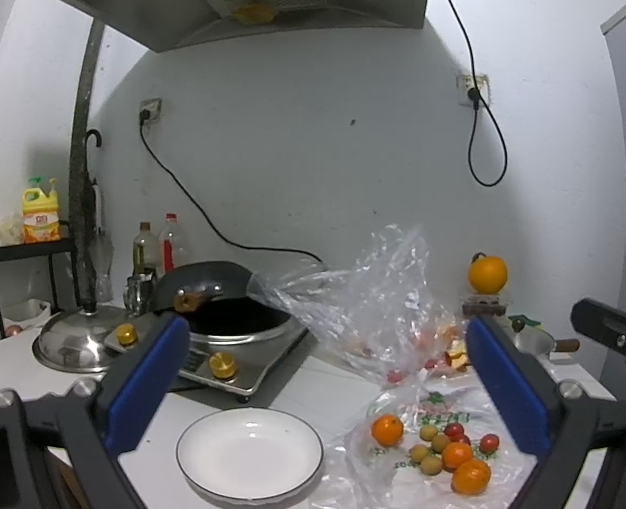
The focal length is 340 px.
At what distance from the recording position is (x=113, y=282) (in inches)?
42.22

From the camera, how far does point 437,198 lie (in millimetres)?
814

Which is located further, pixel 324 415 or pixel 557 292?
pixel 557 292

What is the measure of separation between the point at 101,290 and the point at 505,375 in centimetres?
127.2

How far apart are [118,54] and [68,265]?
837 millimetres

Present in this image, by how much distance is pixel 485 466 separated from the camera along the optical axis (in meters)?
0.284

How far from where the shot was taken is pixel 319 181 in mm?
874

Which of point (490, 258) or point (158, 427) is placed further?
point (490, 258)

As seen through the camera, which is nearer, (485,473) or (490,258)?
(485,473)

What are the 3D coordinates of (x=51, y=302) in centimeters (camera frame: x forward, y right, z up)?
(100.3, -101.9, -21.4)

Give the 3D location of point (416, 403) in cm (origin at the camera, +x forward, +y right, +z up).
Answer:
(45.3, 15.4, -22.8)

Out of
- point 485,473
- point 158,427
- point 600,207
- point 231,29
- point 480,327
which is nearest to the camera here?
point 480,327

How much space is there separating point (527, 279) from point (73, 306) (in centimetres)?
152.5

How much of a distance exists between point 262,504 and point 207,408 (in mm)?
223

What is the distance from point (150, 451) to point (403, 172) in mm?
809

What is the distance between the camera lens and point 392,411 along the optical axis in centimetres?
44.9

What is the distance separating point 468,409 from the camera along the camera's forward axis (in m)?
0.427

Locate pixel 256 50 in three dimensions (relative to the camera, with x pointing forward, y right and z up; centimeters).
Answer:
(86.5, -17.6, 60.9)

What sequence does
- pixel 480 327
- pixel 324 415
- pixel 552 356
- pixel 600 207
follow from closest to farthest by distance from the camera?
pixel 480 327 < pixel 324 415 < pixel 552 356 < pixel 600 207

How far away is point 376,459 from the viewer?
1.208ft

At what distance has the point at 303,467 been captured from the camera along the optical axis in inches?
13.70

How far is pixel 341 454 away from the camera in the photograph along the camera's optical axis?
0.380 meters

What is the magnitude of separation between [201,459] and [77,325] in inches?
18.31
